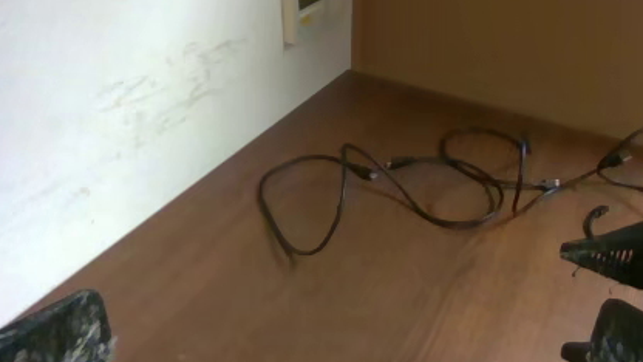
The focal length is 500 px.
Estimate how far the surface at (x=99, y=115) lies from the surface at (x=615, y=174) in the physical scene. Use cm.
77 cm.
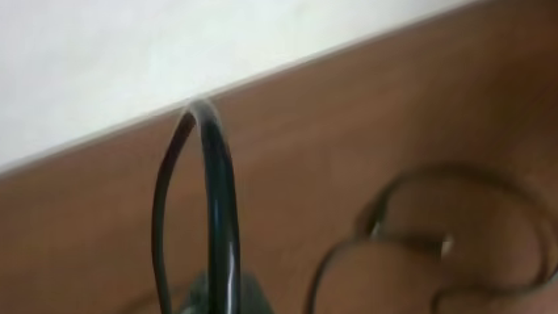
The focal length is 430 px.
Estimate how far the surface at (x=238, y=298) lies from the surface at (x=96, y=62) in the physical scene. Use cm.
49 cm.
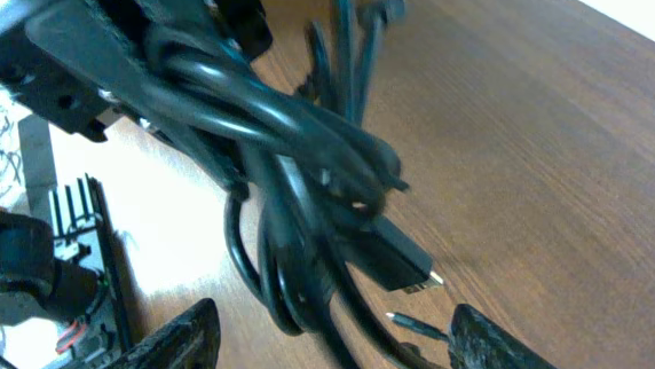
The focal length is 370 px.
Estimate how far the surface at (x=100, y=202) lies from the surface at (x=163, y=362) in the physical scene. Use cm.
58 cm.
